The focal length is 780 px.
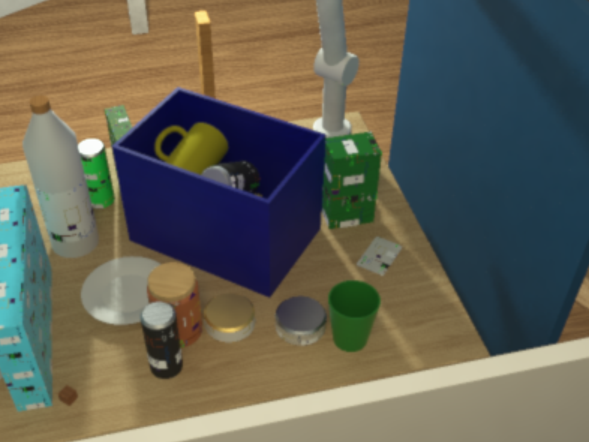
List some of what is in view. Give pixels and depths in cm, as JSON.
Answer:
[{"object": "mug", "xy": [195, 147], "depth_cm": 137.1}, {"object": "can", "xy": [230, 318], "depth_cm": 127.8}, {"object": "bottle", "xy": [59, 182], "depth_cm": 130.3}]

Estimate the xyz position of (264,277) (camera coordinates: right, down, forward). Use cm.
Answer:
(-5.1, 9.7, 133.1)

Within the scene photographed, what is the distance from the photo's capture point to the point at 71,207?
4.417 feet

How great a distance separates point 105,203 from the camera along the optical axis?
1511 millimetres

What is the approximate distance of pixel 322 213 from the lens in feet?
4.976

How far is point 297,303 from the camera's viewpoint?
130.5 centimetres

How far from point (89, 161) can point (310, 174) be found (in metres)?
0.417

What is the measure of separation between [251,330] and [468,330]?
36.3cm

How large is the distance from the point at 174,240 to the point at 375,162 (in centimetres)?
38.2

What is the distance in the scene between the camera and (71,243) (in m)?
1.398

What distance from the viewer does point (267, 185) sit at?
1.476 metres

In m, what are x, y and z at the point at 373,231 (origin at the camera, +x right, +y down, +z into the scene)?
(0.149, 0.020, 1.486)

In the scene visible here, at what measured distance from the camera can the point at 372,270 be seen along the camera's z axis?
55.52 inches

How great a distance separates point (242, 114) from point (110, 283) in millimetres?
379

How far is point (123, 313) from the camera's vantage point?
4.325 ft
